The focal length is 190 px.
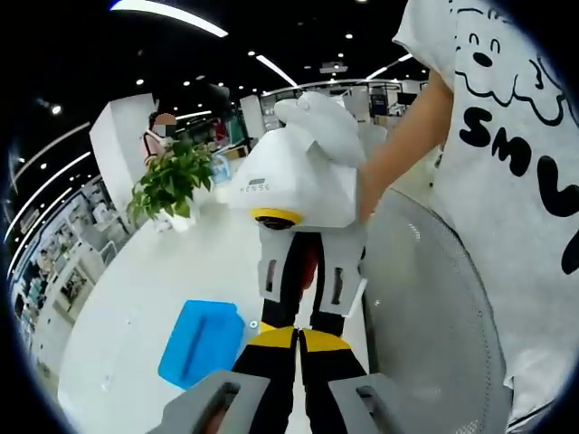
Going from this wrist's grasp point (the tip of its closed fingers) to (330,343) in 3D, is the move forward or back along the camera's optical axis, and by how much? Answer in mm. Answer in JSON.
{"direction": "back", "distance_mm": 27}

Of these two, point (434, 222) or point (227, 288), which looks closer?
point (434, 222)

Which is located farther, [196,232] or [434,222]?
[196,232]

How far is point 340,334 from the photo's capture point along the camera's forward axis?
5.23 inches

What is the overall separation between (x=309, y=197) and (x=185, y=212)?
66.3cm

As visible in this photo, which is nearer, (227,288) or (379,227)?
(379,227)

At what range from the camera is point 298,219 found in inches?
3.73

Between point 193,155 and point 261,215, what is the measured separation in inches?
27.03

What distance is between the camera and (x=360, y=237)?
0.125 m

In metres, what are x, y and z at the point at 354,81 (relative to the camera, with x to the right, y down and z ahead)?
(1.599, -4.481, 4.119)

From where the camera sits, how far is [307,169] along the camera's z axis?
81 mm

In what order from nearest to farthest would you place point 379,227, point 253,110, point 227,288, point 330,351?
point 330,351 < point 379,227 < point 227,288 < point 253,110

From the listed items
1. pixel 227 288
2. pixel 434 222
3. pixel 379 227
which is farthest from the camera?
pixel 227 288

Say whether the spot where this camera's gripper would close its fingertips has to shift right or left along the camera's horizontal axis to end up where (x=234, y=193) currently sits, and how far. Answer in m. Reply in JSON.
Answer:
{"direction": "left", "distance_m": 0.036}

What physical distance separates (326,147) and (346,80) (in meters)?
6.223

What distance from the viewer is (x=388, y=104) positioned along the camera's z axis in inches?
162.04

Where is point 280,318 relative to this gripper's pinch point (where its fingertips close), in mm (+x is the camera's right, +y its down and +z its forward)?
(-19, 10, 27)

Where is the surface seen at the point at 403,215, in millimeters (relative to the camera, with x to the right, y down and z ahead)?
(185, -33, 303)

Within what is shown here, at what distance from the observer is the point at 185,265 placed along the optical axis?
19.48 inches

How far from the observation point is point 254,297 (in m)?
0.368

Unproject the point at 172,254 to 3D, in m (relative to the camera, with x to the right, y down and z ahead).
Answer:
(-0.446, 0.071, 0.560)

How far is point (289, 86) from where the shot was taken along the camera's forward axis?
459.3 cm

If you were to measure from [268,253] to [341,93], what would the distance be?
6214 mm

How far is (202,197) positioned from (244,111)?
571.0cm

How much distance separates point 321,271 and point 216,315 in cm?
28.7

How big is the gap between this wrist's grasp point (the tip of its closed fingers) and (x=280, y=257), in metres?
0.057

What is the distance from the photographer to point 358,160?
9.2 cm
